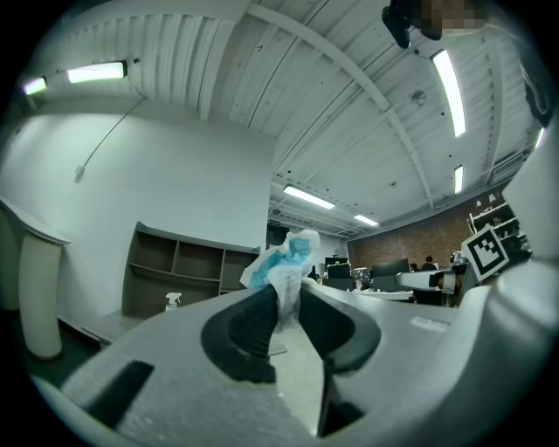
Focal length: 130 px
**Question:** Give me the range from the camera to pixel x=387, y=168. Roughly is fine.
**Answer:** Approx. 2.0 meters

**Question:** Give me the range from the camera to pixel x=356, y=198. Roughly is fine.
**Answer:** Approx. 3.0 meters

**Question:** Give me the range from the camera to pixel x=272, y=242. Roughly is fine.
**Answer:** Approx. 4.1 meters

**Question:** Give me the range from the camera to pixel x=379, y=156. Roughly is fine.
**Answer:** Approx. 1.8 meters

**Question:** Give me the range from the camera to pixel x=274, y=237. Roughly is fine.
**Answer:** Approx. 4.2 meters

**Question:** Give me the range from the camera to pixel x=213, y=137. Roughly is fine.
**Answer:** Approx. 1.2 meters

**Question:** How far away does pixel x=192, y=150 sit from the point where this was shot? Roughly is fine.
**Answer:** Approx. 1.0 meters

